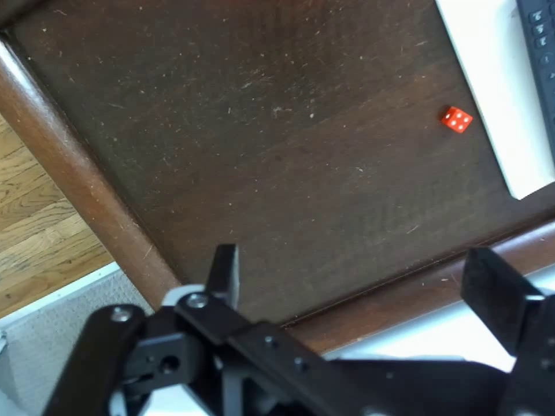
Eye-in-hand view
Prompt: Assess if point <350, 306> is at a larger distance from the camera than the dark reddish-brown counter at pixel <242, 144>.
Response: yes

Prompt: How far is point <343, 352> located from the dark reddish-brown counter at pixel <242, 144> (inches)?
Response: about 9.3 in

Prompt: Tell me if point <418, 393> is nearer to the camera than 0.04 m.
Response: no

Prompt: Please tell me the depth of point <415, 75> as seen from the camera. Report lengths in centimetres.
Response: about 35.1 cm

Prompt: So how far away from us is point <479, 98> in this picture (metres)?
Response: about 0.355 m

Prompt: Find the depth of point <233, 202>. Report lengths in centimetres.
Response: about 39.7 cm

